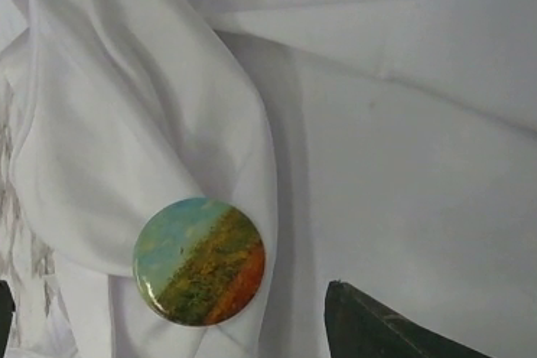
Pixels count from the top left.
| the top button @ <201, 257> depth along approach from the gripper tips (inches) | 1.1 |
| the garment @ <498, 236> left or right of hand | right |
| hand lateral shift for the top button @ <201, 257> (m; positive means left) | -0.010 |
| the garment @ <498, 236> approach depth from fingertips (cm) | 1.1 |
